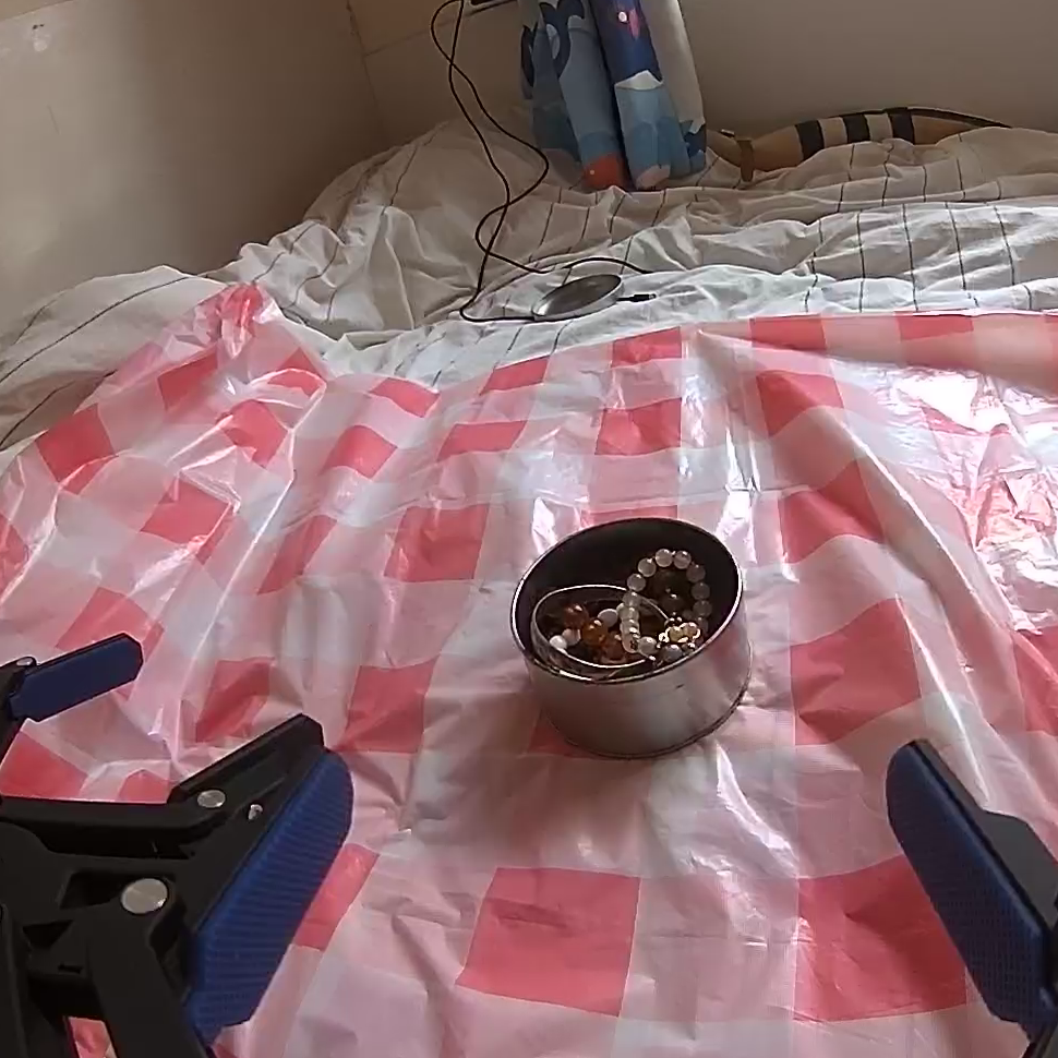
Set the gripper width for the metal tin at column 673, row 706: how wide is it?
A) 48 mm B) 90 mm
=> B
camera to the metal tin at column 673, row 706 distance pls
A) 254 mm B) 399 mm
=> A
